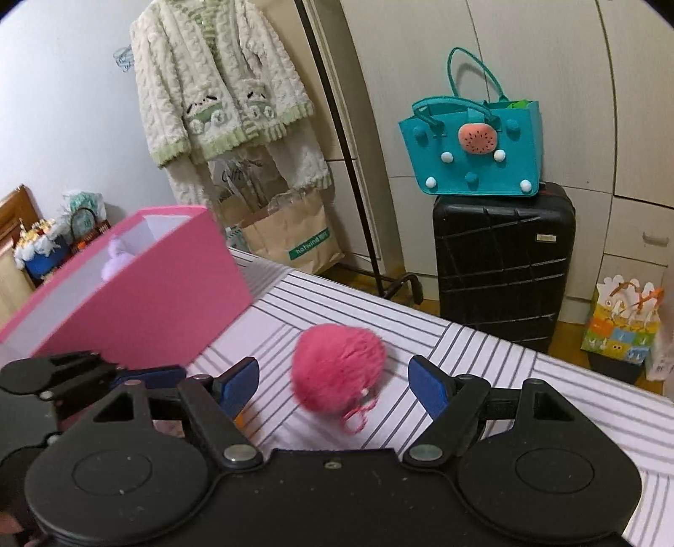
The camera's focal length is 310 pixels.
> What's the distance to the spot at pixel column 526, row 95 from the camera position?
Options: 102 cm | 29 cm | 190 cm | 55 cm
55 cm
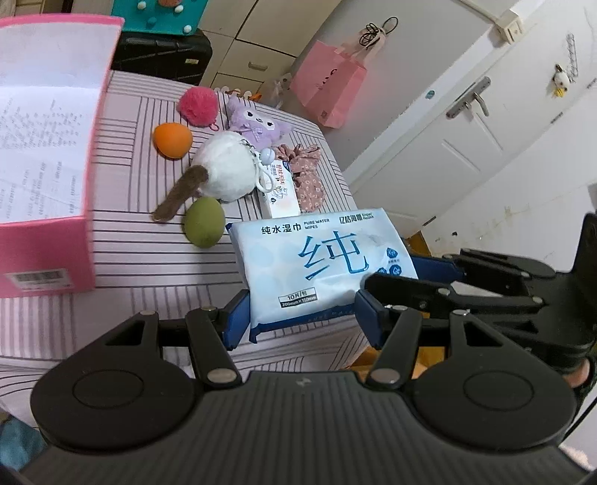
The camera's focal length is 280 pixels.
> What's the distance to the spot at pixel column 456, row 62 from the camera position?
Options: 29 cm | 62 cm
62 cm
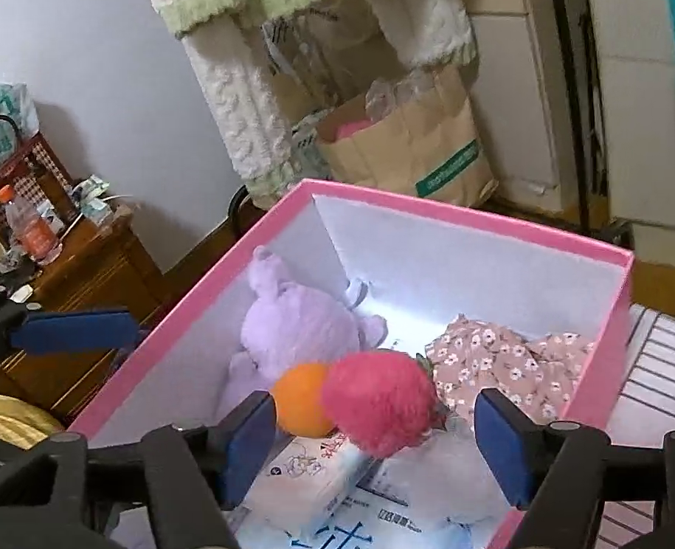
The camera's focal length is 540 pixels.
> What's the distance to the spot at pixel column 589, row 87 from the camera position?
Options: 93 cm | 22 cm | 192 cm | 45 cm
93 cm
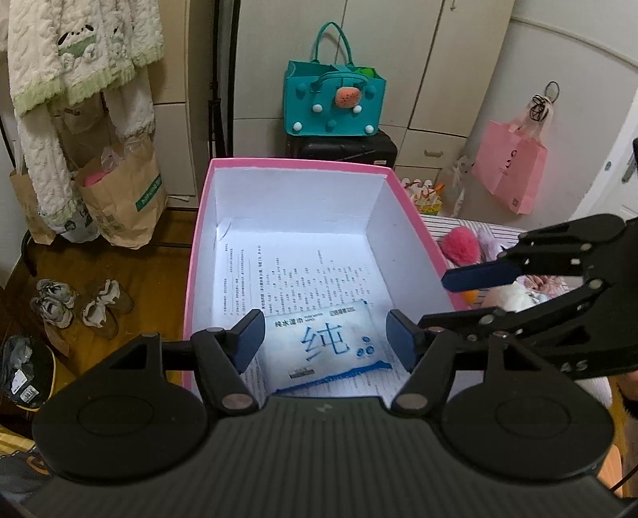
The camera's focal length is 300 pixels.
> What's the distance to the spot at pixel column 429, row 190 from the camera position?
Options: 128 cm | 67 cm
128 cm
